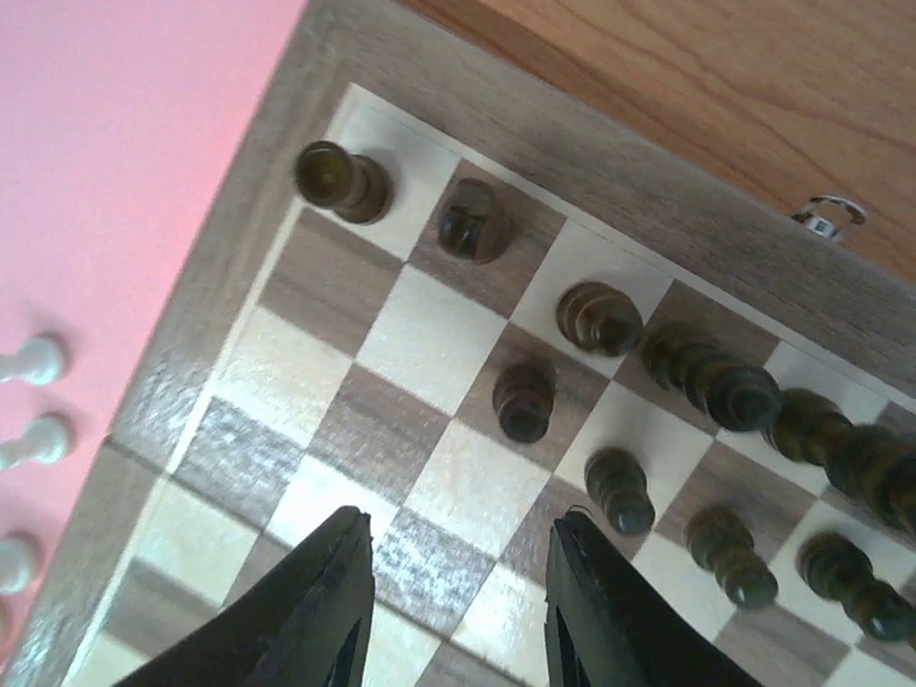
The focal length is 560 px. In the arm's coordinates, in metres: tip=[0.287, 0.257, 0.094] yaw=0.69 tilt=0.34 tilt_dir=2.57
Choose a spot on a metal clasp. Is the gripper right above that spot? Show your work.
Metal clasp: at (826, 215)
Going straight down, the gripper lands at: (488, 443)
Error right in the image ≈ 0.089 m
Error up in the image ≈ 0.061 m
Image right, in the arm's axes = (cos(yaw), sin(yaw)) = (cos(0.69), sin(0.69)) = (0.771, 0.637)
Image up, in the arm's axes = (-sin(yaw), cos(yaw)) = (-0.637, 0.771)
Move = error right * image right + error up * image up = 0.089 * (0.771, 0.637) + 0.061 * (-0.637, 0.771) = (0.030, 0.104) m
Target = tip + move = (0.287, 0.257) + (0.030, 0.104) = (0.317, 0.361) m
Distance to move = sqrt(0.030^2 + 0.104^2) = 0.108 m
Lined up (within 0.02 m)? 0.108 >= 0.02, so no
